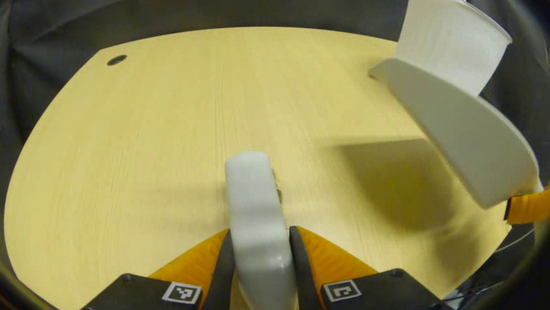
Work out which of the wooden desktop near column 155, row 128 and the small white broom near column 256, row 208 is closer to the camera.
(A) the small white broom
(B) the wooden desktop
(A)
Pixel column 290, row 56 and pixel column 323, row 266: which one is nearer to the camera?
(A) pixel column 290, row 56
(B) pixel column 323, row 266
(B)
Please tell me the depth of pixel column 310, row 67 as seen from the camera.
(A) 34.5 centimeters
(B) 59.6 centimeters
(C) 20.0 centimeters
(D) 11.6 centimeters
(A)
